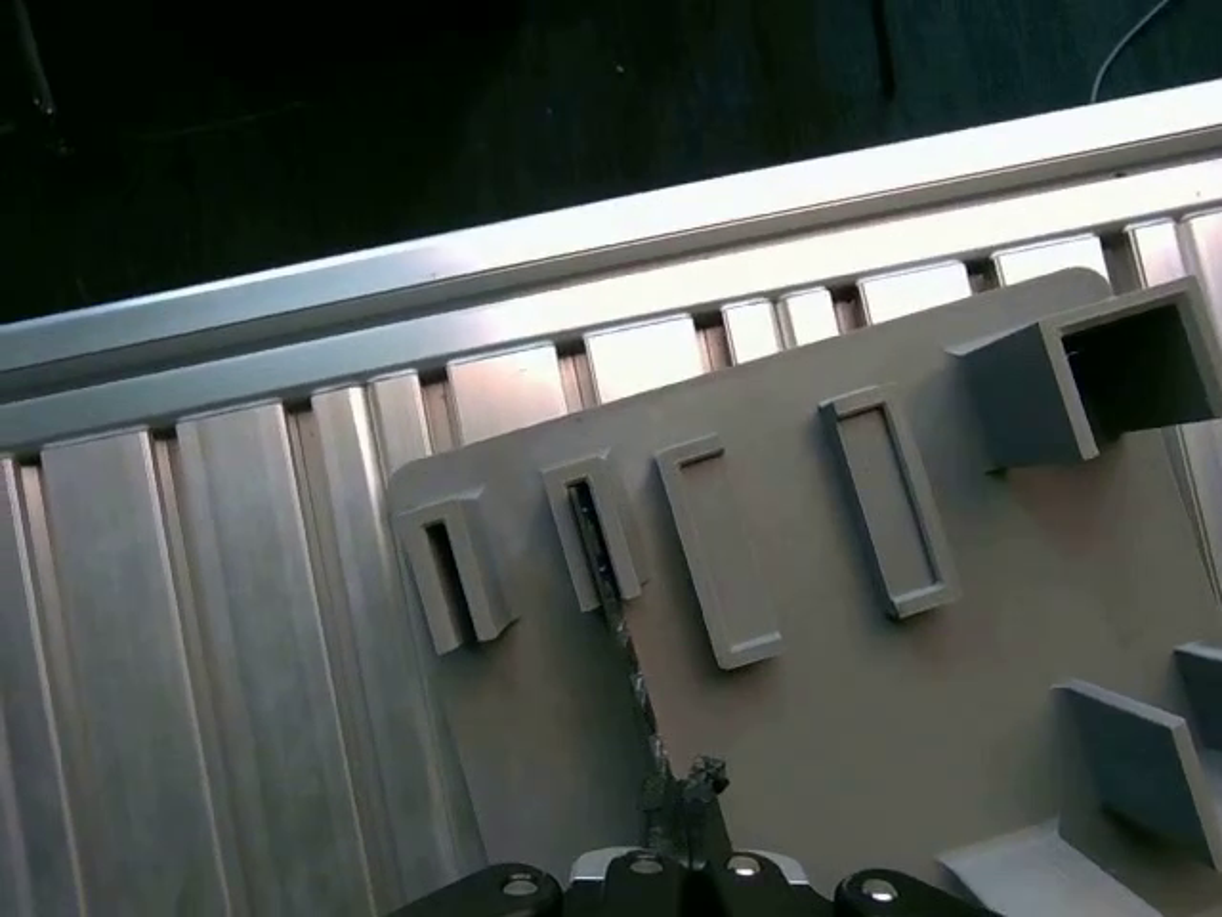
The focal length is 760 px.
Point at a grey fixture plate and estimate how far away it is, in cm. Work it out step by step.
Pixel: (884, 740)
Edge pixels: (455, 737), (1188, 521)
Size in the image = sqrt((1188 - 455)**2 + (737 - 521)**2) = 764 px
Real size ~ 20.9 cm
Depth = focal length * real size / size in the image = 760 * 20.9 / 764 = 20.8 cm
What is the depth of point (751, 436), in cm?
20.6
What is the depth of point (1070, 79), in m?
1.072
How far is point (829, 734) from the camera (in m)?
0.204
